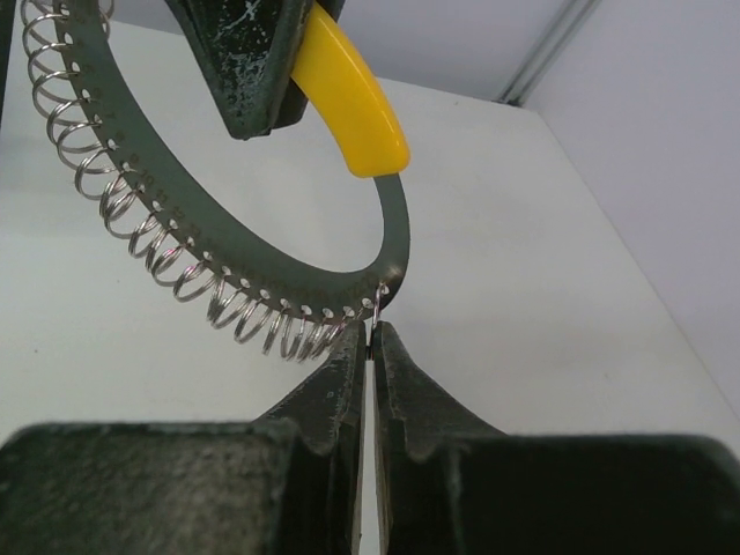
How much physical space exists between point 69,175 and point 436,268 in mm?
326

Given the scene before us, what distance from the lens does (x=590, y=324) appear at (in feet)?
1.780

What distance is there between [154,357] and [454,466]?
338mm

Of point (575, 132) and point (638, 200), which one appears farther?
point (575, 132)

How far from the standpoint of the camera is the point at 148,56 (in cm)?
50.3

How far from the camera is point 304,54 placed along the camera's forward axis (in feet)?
0.398

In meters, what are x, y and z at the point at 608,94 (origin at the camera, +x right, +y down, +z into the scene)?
(0.337, -0.258, 0.692)

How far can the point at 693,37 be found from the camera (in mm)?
590

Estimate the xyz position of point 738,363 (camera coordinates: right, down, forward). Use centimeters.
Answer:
(41.8, 9.8, 55.4)

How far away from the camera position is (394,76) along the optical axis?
753 mm

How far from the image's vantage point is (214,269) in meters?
0.160

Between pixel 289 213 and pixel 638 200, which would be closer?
pixel 289 213

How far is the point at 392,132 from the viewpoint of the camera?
122mm

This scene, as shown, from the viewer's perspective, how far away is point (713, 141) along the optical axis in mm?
573

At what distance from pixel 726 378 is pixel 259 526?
2.250 feet

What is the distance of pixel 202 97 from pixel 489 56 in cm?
47.6

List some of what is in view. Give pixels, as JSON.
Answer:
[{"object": "bright silver wire coil", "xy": [160, 260]}, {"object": "keyring", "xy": [228, 250]}]

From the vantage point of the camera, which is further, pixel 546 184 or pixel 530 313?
pixel 546 184
